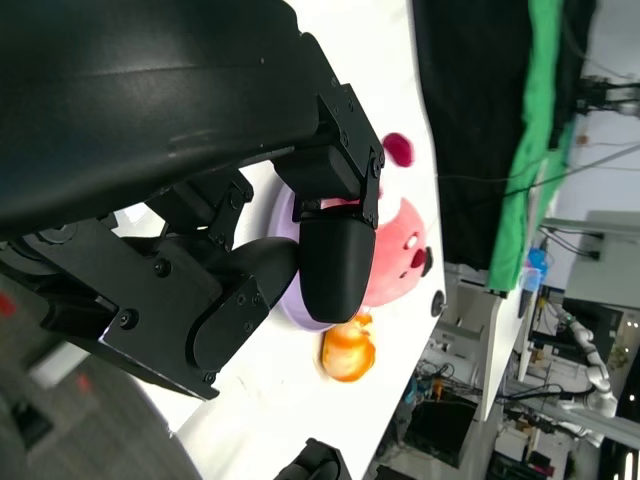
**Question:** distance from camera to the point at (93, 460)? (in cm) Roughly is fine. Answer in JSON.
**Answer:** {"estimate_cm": 99}

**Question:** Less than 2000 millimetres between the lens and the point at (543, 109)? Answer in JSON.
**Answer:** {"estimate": true}

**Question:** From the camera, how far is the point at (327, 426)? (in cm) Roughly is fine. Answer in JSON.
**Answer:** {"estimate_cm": 53}

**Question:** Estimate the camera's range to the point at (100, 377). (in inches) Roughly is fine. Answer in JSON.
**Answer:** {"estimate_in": 38}

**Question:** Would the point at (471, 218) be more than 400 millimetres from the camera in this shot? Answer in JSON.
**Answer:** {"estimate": true}

